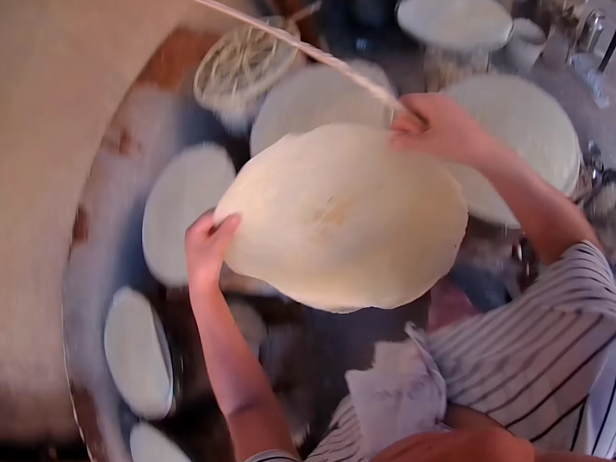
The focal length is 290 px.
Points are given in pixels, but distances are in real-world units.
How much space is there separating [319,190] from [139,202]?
0.919 metres

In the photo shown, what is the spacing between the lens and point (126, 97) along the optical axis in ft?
2.763

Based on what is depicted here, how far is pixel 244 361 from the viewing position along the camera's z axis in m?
0.368

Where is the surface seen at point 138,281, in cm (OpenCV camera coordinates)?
(-65.9, 20.4, 97.2)

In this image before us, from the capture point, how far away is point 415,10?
66.5 centimetres

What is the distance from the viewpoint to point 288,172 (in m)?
0.334

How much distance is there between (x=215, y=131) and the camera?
1124mm

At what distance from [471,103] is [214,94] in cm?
76.9

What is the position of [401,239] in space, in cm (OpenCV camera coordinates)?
(13.7, 1.4, 41.1)

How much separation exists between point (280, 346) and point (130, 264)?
2.188 ft

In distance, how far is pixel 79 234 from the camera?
0.778 meters

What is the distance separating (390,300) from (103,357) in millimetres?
954

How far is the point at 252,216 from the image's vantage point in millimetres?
390

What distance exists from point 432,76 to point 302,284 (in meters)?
0.846

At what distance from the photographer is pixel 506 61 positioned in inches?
53.47

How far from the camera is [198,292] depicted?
37.1 cm

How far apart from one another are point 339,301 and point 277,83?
24.86 inches

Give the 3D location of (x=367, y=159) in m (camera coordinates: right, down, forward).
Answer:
(0.068, -0.082, 0.322)
